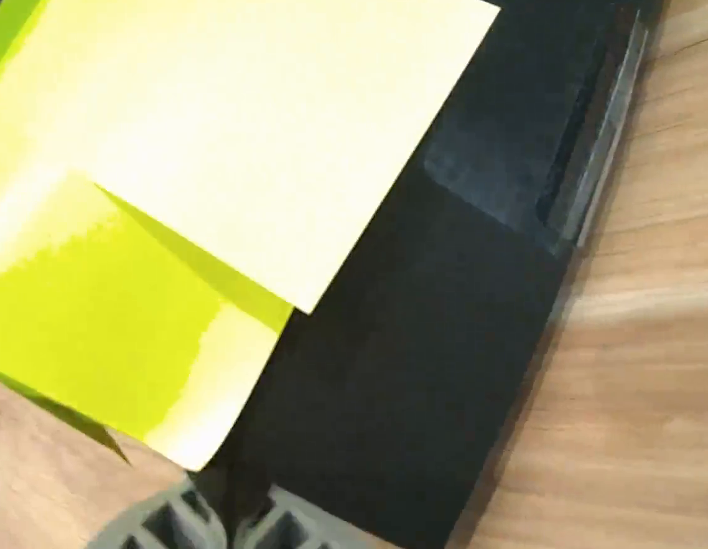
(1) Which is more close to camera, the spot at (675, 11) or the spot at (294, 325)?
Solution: It's the spot at (294, 325).
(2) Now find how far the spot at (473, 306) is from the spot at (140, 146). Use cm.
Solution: Just about 7.9 cm.
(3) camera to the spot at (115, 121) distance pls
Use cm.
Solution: It's roughly 11.4 cm from the lens.
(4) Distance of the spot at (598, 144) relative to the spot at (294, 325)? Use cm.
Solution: 8.7 cm
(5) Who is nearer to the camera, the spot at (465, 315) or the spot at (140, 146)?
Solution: It's the spot at (140, 146).
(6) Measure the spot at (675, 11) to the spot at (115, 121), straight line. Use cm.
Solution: Roughly 15.9 cm in a straight line.
